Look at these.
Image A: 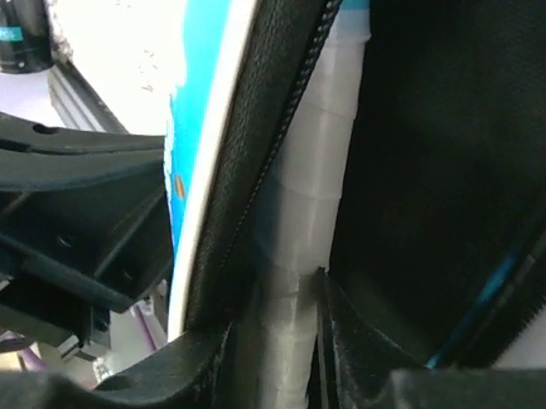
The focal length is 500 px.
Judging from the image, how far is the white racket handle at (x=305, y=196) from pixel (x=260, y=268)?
About 2.7 cm.

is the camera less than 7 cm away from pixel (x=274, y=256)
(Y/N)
N.

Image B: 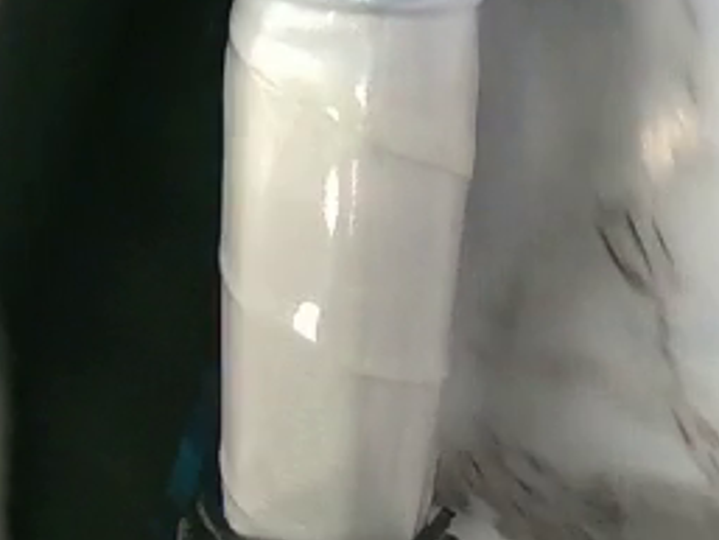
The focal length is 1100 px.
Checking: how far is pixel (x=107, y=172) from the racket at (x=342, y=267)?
About 3.9 cm.

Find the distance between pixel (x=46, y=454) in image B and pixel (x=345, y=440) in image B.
About 5.6 cm.

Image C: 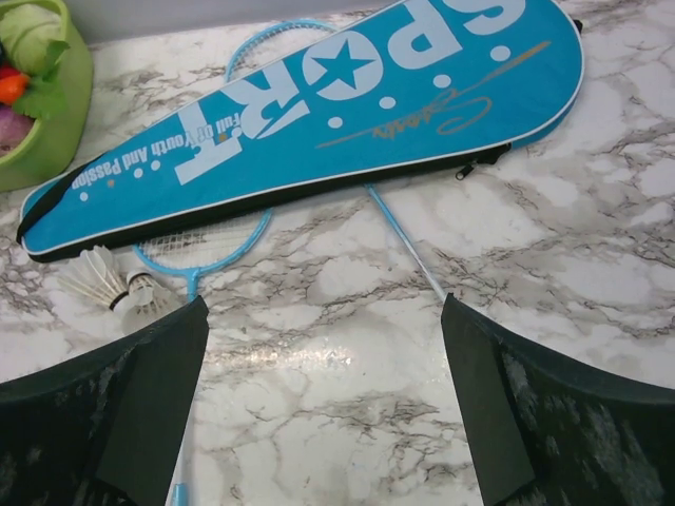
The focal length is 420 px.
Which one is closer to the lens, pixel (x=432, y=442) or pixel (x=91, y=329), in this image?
Pixel (x=432, y=442).

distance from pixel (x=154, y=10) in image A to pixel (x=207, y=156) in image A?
About 22.0 cm.

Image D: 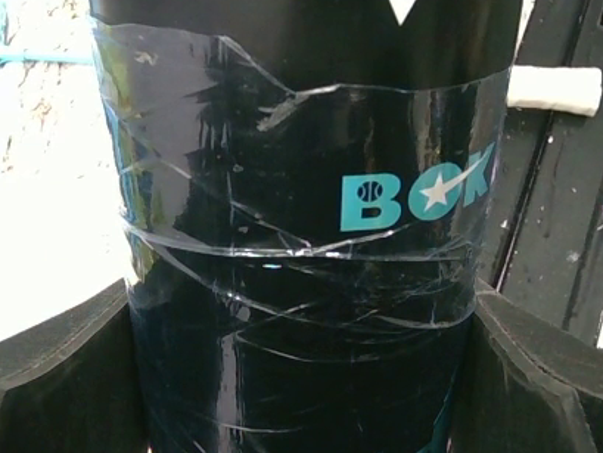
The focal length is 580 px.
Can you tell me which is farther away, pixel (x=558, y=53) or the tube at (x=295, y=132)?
Pixel (x=558, y=53).

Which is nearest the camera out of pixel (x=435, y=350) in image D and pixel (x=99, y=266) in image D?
Pixel (x=435, y=350) in image D.

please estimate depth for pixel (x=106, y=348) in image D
About 10.1 cm.

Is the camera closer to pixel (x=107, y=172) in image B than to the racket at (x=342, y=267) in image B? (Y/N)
N.

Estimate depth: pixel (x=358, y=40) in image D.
About 6.4 cm.

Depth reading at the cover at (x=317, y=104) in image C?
About 47.3 cm.

